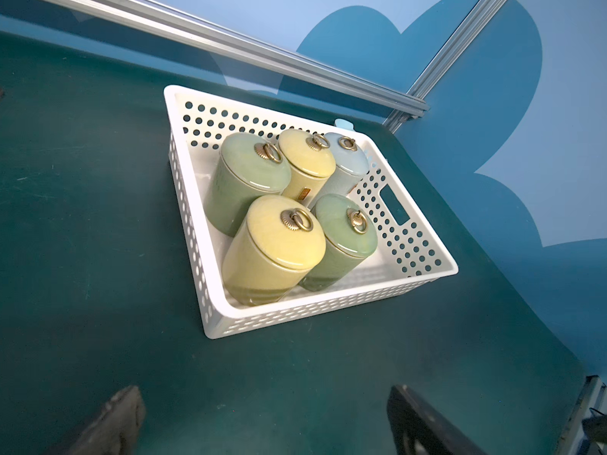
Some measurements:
alignment move for the white perforated basket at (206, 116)?
A) right by 2.9 inches and down by 3.1 inches
B) left by 2.9 inches and down by 3.1 inches
C) left by 2.9 inches and up by 3.1 inches
D) right by 2.9 inches and up by 3.1 inches
Answer: C) left by 2.9 inches and up by 3.1 inches
What is the lateral distance, with direction, from the gripper tips to the green canister at (351, 241)?
A) right by 3.3 inches
B) left by 3.3 inches
Answer: A) right by 3.3 inches
